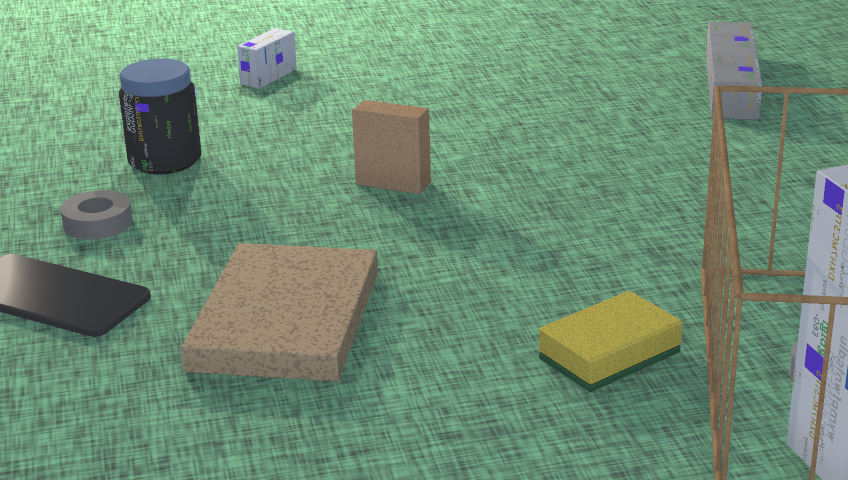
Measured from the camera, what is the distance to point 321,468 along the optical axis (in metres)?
1.020

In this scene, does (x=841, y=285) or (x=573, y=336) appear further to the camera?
(x=573, y=336)

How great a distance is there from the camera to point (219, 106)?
1.599 meters

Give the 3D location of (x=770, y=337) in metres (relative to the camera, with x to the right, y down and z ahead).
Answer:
(0.271, 0.076, 1.156)

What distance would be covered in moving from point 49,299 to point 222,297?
151 mm

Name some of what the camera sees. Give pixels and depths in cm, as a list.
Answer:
- phone (66, 296): 122.3 cm
- sponge (609, 340): 110.3 cm

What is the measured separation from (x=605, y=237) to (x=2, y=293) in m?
0.520

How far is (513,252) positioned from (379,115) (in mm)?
193

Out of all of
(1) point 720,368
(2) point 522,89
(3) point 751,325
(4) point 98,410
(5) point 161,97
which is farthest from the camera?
(2) point 522,89

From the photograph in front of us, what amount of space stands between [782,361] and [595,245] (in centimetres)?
22.9

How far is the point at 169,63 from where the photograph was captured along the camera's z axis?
4.743 feet

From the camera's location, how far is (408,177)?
1391 mm

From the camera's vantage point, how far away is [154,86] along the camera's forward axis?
140.3 cm

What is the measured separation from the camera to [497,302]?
3.983ft

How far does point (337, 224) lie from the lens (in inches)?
52.95

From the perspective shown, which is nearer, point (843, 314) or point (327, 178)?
point (843, 314)

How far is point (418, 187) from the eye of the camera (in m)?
1.392

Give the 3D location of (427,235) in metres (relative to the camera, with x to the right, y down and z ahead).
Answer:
(0.003, -0.004, 1.322)
